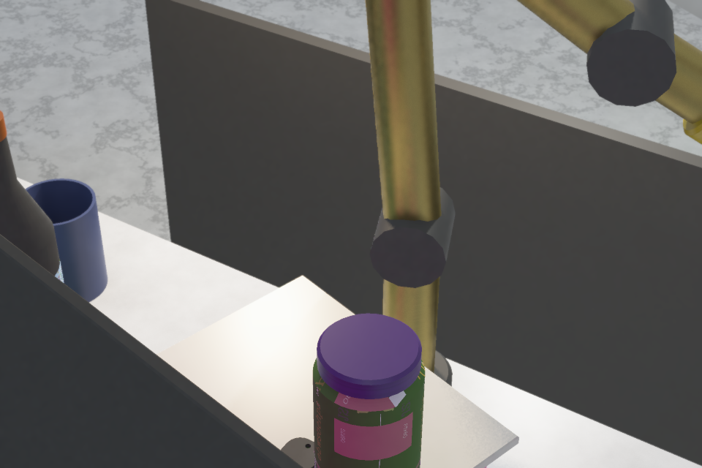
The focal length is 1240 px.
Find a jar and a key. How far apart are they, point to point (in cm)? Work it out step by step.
Jar: at (368, 394), depth ≈ 69.6 cm
Key: at (300, 451), depth ≈ 82.8 cm
Offset in the image plane ≈ 7.0 cm
Depth offset = 82.8 − 69.6 = 13.2 cm
Straight-line distance = √(offset in the image plane² + depth offset²) = √(7.0² + 13.2²) = 14.9 cm
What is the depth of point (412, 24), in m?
0.90
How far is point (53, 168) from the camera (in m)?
2.85
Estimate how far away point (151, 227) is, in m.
2.67
